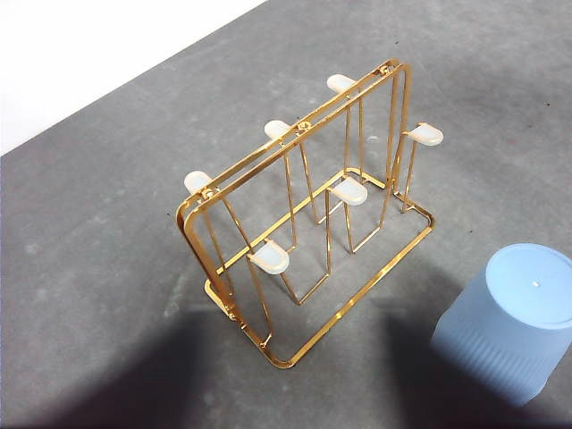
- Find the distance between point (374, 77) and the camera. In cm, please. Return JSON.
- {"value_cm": 33.9}
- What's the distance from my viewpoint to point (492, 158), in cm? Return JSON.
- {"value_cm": 48.8}
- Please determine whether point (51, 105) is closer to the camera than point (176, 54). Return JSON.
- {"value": true}
